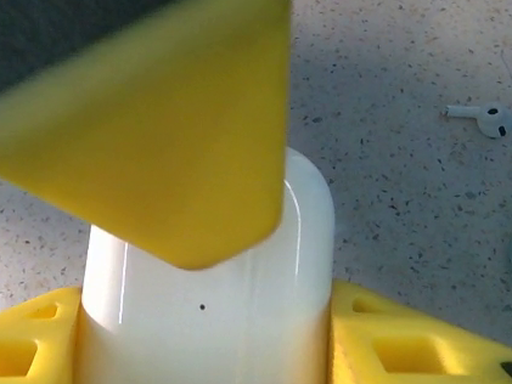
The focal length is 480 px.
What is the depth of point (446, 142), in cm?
25.4
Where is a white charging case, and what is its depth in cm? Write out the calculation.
Position in the image: (206, 315)
Edges: (83, 286), (331, 286)
Apparent size = 331 - 83 = 248 px
Real size ~ 4.2 cm
Depth = focal length * real size / apparent size = 480 * 4.2 / 248 = 8.1 cm
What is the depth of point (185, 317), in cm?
7.6
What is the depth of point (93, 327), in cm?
7.6
